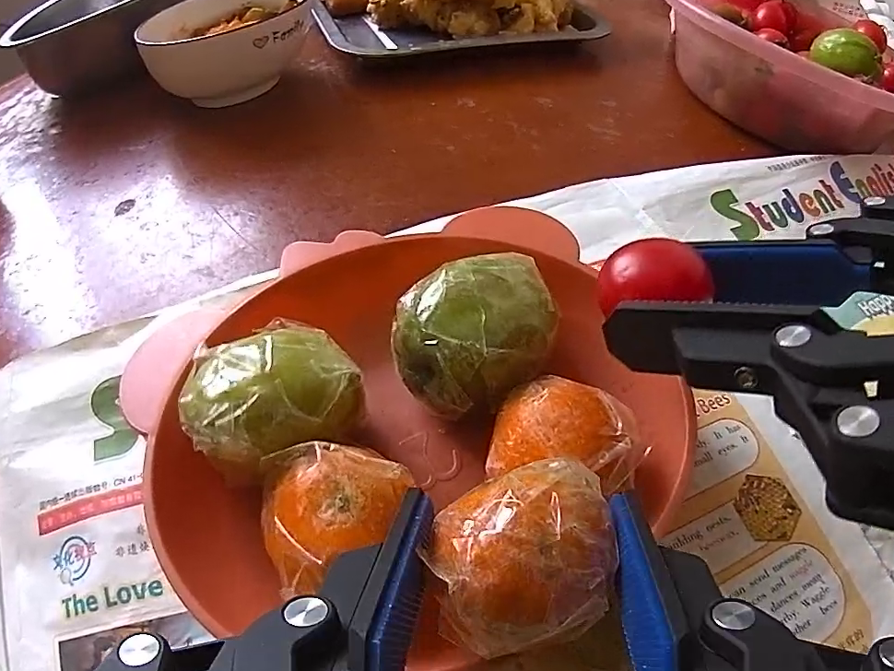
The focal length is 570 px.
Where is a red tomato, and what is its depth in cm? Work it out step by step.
Position in the image: (657, 267)
Edges: (599, 281), (706, 265)
Size in pixels = √((706 - 599)² + (281 - 265)²) = 108 px
True size ≈ 2.8 cm
Distance = focal length × true size / size in pixels = 570 × 2.8 / 108 = 14.8 cm
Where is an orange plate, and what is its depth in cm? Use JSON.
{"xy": [345, 284], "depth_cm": 18.3}
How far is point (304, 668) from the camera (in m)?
0.068
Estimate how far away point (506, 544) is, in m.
0.101
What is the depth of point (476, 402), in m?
0.153
